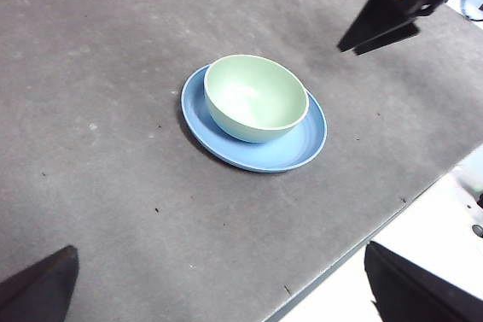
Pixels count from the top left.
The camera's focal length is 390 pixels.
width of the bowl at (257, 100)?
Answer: approx. 0.136 m
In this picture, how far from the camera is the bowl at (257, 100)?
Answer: approx. 0.546 m
